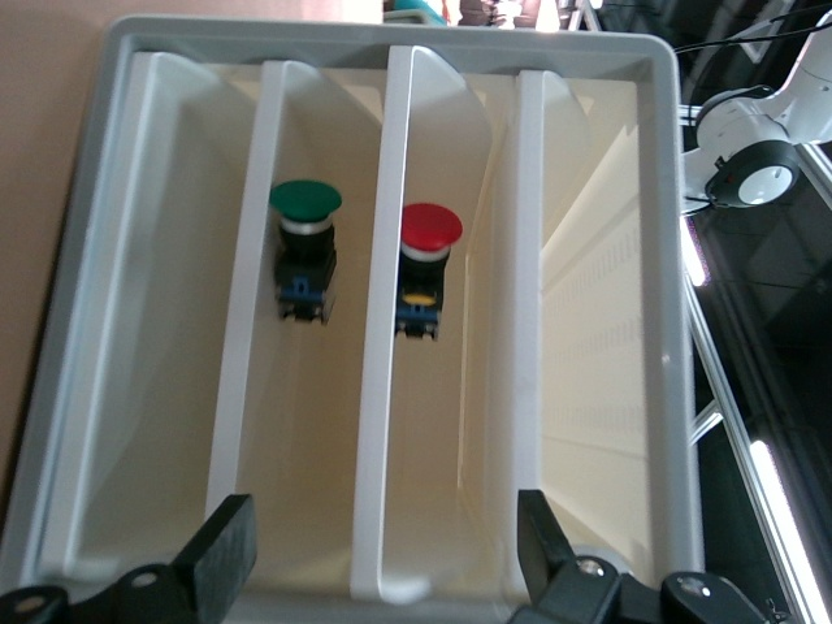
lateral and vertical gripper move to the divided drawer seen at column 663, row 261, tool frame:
Right 0.121m, up 0.082m
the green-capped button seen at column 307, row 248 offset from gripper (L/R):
Left 0.051m
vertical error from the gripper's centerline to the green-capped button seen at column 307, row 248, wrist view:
Up 0.090m
